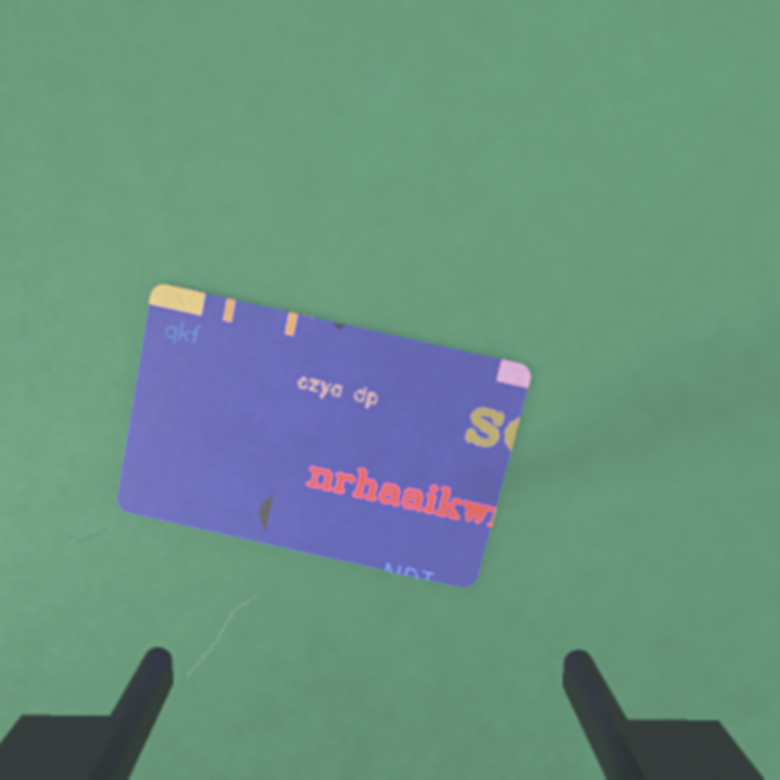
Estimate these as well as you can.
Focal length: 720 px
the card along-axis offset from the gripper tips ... 4 cm
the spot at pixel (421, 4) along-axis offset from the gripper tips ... 4 cm
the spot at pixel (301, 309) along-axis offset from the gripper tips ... 4 cm
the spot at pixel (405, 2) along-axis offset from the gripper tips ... 4 cm
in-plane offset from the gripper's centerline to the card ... Left 1 cm and up 3 cm
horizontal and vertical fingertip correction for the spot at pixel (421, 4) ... Right 1 cm and up 13 cm
